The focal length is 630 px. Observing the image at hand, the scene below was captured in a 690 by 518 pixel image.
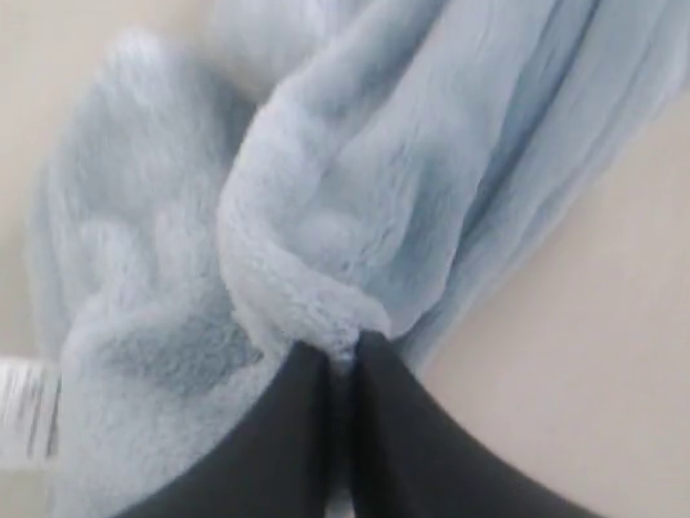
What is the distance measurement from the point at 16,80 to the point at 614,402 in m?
0.280

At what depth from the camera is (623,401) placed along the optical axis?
0.261 metres

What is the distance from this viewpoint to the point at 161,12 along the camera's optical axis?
27.4 centimetres

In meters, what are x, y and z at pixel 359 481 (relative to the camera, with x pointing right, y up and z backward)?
(0.002, -0.035, -0.100)

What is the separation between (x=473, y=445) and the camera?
78 mm

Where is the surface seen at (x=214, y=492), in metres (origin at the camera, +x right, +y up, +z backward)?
(-0.013, -0.024, -0.065)

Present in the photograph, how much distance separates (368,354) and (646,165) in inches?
8.99

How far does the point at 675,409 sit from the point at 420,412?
0.218m

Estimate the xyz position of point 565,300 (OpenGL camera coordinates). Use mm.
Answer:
(92, -17, -268)

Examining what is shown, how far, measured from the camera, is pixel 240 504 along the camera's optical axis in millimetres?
63

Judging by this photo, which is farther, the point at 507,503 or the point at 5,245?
the point at 5,245

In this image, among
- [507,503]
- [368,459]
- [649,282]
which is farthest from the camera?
[649,282]

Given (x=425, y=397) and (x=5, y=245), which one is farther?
(x=5, y=245)

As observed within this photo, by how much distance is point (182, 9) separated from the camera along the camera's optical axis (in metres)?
0.275

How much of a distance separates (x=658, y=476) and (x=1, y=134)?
0.975ft

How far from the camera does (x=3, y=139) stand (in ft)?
0.852

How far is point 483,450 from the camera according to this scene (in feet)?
0.253

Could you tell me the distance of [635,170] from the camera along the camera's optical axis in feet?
0.928

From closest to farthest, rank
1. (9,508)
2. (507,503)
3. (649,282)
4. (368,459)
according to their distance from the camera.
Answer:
(507,503) < (368,459) < (9,508) < (649,282)

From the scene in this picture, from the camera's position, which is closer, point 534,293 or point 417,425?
point 417,425

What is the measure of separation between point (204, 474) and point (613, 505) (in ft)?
0.754

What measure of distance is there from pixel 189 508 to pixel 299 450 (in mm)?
18

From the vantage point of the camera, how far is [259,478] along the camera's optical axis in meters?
0.069
